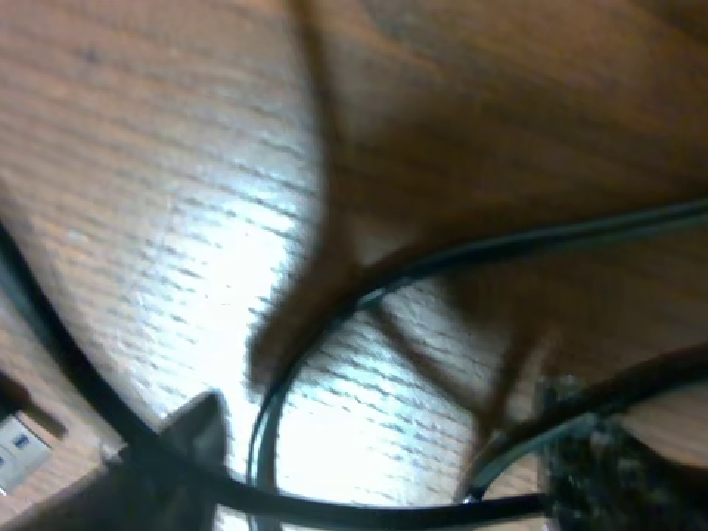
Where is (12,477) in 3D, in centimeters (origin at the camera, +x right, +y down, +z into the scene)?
(-8.5, 5.3, 12.2)

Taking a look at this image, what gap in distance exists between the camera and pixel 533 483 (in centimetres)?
10.3

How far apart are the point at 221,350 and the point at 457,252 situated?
55mm

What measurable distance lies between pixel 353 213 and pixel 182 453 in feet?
0.162

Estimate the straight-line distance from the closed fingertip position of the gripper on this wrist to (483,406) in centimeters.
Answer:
2.4

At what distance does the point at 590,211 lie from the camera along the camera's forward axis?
0.082 metres

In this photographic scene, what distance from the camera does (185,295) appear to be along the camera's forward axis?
0.103 m

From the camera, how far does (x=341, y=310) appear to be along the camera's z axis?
3.83 inches

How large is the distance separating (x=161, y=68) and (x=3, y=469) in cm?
10.6

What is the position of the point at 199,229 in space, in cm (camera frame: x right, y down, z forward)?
(-3.1, -0.7, 9.8)

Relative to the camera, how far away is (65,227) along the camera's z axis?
0.103m

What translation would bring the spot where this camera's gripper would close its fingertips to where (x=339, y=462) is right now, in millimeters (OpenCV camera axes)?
(-7, 11, 15)

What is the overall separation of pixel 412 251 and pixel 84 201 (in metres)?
0.068

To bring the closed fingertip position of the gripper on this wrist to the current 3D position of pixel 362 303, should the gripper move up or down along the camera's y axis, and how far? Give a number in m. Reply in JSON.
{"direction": "up", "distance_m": 0.027}

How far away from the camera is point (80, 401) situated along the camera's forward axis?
4.67 inches

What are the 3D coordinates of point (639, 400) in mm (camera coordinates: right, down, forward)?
(56, 27, 92)

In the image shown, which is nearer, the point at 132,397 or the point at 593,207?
the point at 593,207

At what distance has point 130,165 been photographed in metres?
0.096

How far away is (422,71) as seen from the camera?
0.080m

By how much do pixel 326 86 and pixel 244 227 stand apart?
32mm

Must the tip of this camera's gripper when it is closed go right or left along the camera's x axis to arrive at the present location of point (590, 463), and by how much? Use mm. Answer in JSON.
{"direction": "right", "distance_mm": 33}

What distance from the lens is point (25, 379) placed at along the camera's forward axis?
12.0 cm

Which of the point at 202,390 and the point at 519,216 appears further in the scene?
the point at 202,390
